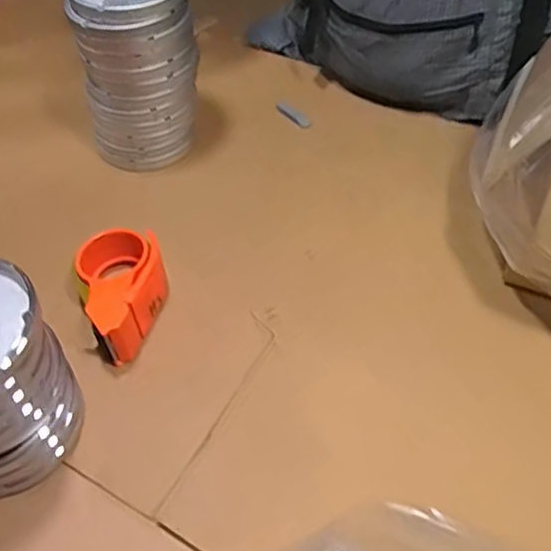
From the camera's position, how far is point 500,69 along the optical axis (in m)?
0.788

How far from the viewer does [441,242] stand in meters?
0.729

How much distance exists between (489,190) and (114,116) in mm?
432

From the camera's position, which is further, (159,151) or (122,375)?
(159,151)

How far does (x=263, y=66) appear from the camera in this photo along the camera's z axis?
925 millimetres

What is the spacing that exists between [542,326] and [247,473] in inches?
13.27

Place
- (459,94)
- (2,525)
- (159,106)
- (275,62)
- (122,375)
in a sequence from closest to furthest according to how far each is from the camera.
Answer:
(2,525), (122,375), (159,106), (459,94), (275,62)

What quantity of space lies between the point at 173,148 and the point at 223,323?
0.262 metres

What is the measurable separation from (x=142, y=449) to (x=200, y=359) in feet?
0.340

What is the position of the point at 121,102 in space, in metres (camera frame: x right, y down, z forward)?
(-0.181, -0.204, 0.715)

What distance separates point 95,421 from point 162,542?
12.3 centimetres

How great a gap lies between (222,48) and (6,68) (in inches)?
13.14

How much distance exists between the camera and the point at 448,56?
2.598ft

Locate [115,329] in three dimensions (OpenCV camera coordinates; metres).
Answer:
(-0.150, 0.051, 0.584)

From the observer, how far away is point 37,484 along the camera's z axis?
0.554 metres

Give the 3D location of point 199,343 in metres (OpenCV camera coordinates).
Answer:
(-0.078, 0.069, 0.642)

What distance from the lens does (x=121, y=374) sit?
0.614 metres

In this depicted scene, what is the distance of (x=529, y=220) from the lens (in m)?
0.563

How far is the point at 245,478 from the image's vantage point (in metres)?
0.565

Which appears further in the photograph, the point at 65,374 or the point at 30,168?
the point at 30,168

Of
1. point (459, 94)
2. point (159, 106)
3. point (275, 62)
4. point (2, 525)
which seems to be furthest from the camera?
point (275, 62)

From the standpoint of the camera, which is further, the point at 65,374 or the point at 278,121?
the point at 278,121

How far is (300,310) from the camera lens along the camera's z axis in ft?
2.186
